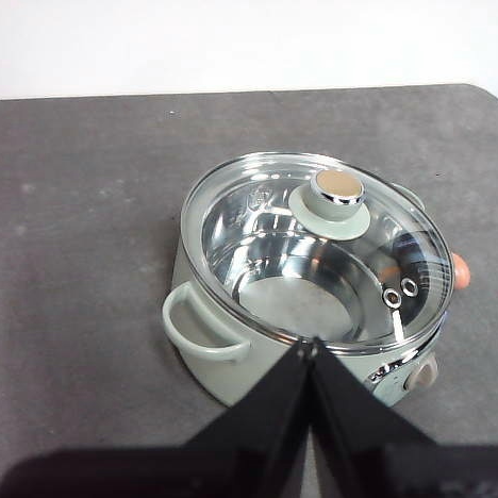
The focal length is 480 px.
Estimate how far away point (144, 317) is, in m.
0.473
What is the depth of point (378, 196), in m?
0.484
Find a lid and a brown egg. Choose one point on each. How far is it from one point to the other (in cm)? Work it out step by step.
Lid: pixel (298, 252), depth ~ 52.7 cm
Brown egg: pixel (464, 279), depth ~ 59.2 cm
Difference in the image plane ~ 20.4 cm
Depth difference = 59.2 - 52.7 = 6.5 cm
Straight-line distance = sqrt(difference in the image plane**2 + depth difference**2) = sqrt(20.4**2 + 6.5**2) = 21.4 cm
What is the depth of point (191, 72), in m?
0.770
